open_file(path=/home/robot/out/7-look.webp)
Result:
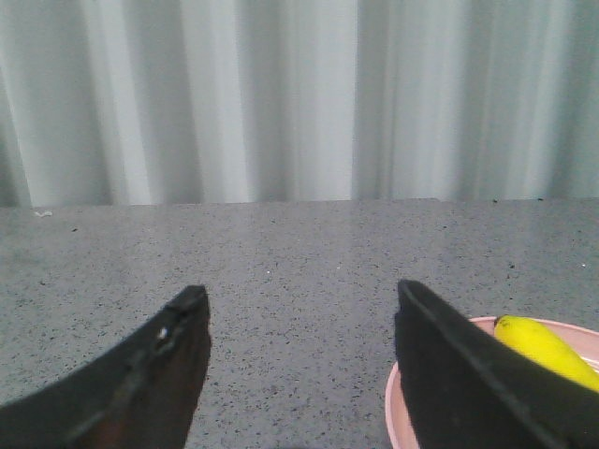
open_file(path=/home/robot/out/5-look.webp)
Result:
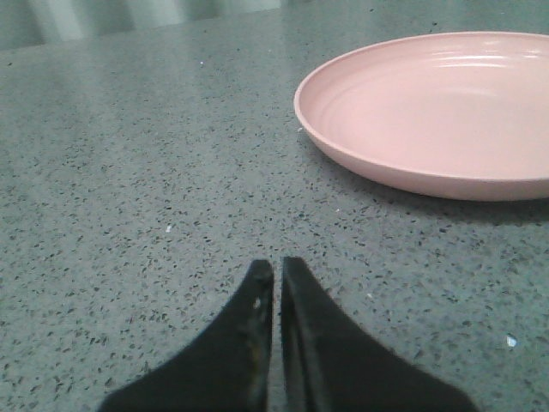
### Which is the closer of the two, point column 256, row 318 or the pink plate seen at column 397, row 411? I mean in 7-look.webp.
pink plate seen at column 397, row 411

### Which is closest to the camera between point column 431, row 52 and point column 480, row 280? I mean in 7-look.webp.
point column 480, row 280

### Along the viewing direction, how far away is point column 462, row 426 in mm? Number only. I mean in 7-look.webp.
75

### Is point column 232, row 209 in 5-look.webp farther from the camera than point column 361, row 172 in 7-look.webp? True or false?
false

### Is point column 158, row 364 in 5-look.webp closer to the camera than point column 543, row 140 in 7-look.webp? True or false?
true

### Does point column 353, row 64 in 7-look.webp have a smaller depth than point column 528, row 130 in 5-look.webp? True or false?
false

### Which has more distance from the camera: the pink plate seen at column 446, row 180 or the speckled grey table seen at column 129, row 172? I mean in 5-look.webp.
speckled grey table

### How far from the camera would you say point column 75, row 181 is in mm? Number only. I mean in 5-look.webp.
268

